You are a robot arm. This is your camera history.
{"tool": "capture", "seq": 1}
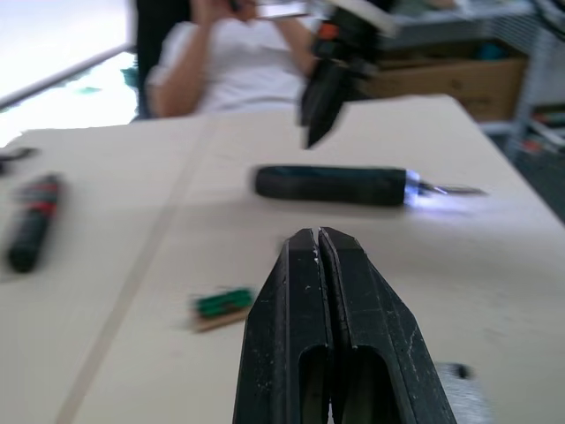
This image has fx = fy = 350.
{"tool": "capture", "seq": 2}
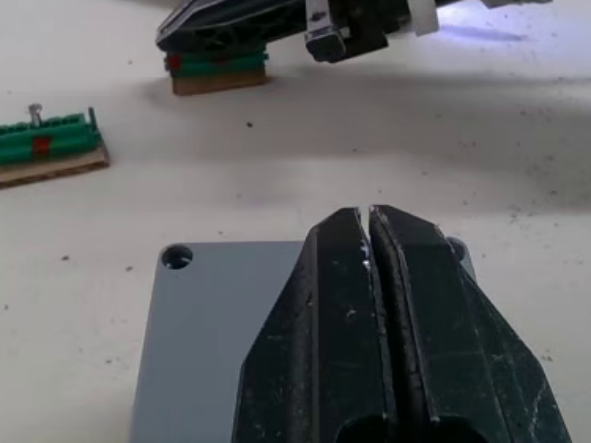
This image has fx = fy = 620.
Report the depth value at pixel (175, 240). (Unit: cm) 22.8 centimetres
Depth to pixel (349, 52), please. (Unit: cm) 26.3 centimetres
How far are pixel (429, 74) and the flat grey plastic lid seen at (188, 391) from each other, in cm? 21.7 centimetres
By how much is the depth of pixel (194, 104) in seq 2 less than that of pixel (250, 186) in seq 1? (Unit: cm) 13.5 centimetres
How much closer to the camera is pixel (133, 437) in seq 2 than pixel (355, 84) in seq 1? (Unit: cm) 18.1 centimetres
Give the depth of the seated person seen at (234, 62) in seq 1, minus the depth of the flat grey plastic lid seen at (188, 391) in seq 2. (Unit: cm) 75.0 centimetres
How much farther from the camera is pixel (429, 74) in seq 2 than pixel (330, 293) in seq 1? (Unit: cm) 22.7 centimetres
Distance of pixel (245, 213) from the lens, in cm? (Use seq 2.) 23.6 centimetres
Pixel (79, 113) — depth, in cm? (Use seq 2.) 25.0 centimetres
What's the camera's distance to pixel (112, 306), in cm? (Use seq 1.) 29.4 centimetres
